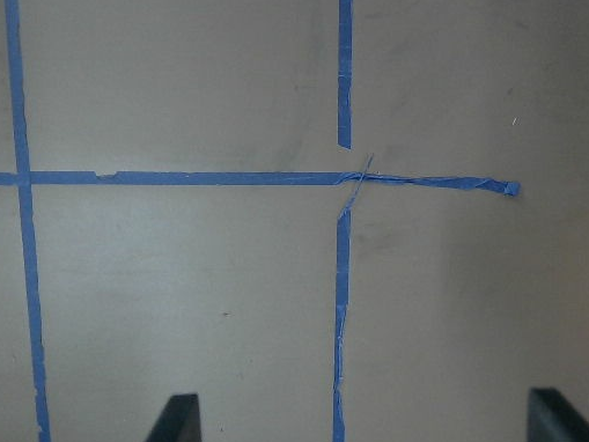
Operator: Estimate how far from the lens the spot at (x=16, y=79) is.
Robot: 16.1in
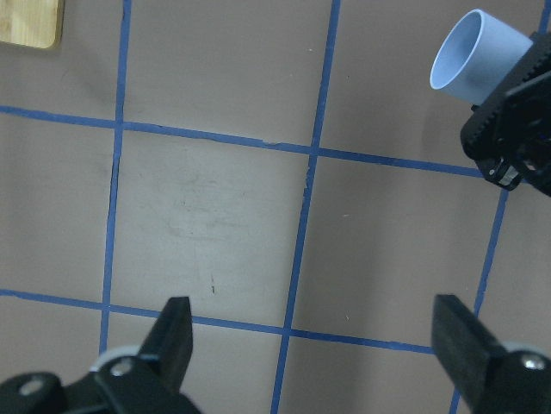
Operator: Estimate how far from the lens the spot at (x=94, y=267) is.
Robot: 19.9in
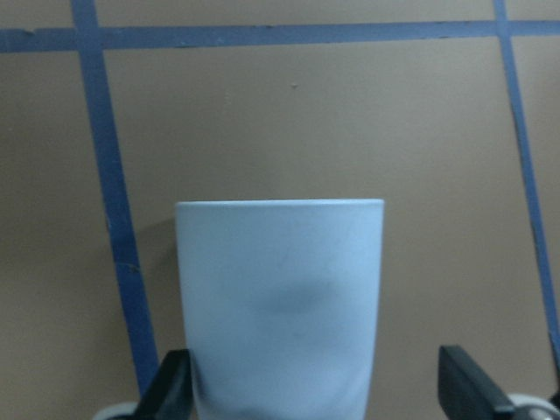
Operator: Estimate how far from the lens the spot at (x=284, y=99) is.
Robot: 8.0in
